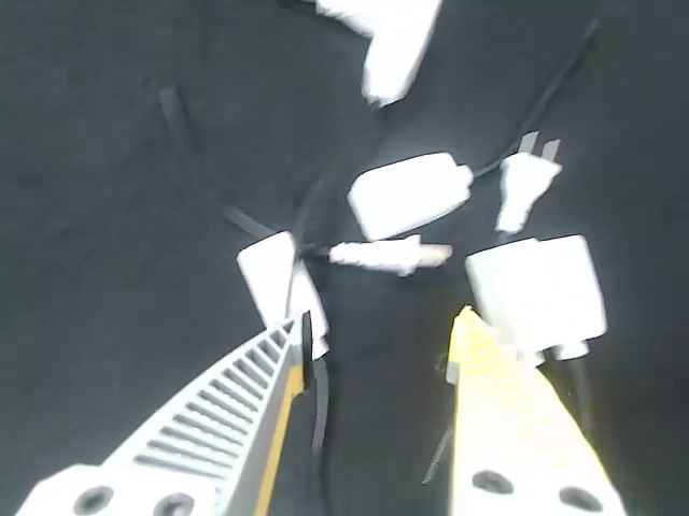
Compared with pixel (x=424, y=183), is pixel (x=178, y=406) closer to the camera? Yes.
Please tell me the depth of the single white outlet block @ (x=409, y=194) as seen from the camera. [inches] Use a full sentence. Measured from the camera, the single white outlet block @ (x=409, y=194) is 9.1 inches away.
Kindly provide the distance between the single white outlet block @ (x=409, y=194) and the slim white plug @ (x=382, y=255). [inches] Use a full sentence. The slim white plug @ (x=382, y=255) lies at a distance from the single white outlet block @ (x=409, y=194) of about 1.3 inches.
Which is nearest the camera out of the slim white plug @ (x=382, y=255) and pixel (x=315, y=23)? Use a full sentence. Of the slim white plug @ (x=382, y=255) and pixel (x=315, y=23), the camera is closer to the slim white plug @ (x=382, y=255).
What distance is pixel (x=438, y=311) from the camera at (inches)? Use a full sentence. The z-distance from the camera to pixel (x=438, y=311) is 9.6 inches.
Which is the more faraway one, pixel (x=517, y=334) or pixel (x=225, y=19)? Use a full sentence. Of pixel (x=517, y=334) and pixel (x=225, y=19), the more remote from the camera is pixel (x=225, y=19).
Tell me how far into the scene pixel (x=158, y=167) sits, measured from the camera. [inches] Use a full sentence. The camera sees pixel (x=158, y=167) at a depth of 9.7 inches.
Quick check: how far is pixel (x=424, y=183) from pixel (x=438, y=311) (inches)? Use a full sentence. The direct distance between pixel (x=424, y=183) and pixel (x=438, y=311) works out to 2.5 inches.
